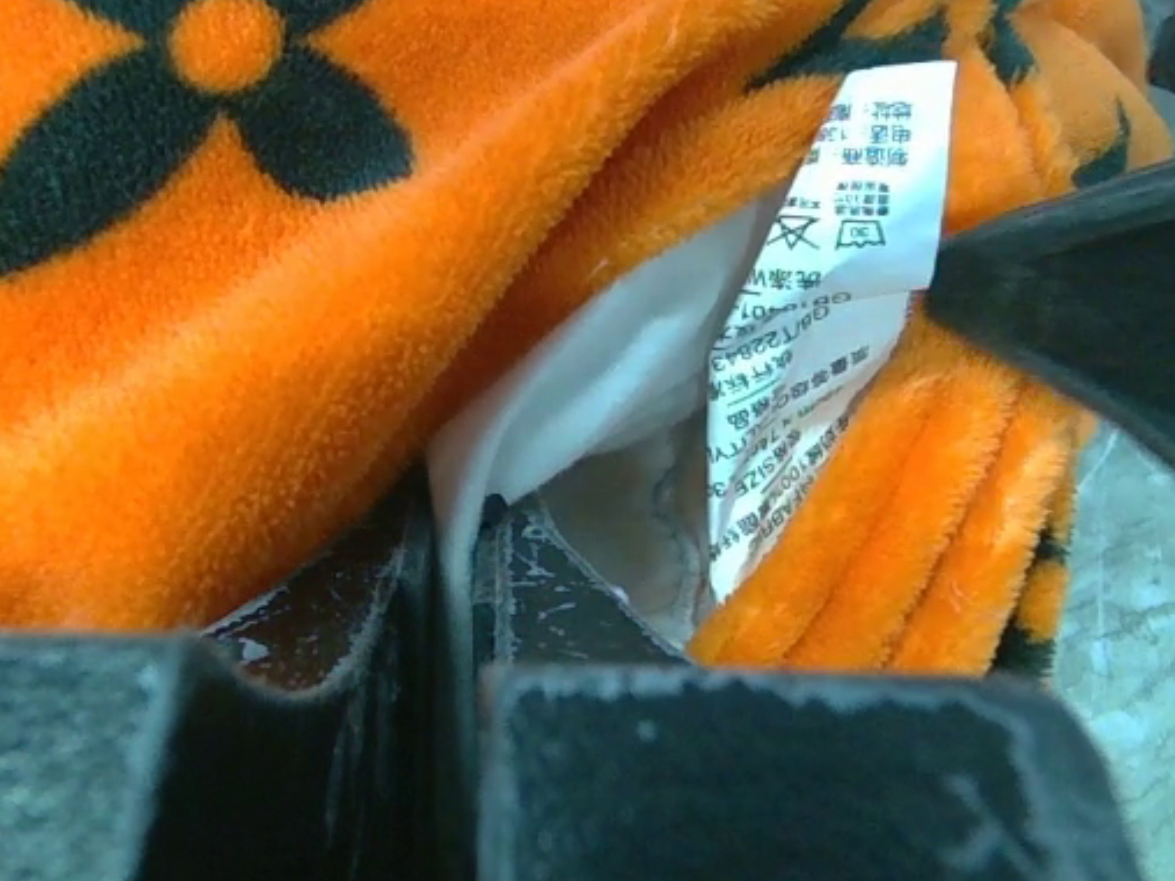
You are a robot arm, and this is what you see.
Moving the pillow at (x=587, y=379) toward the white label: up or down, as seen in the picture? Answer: Up
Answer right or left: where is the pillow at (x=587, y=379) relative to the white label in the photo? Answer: Left
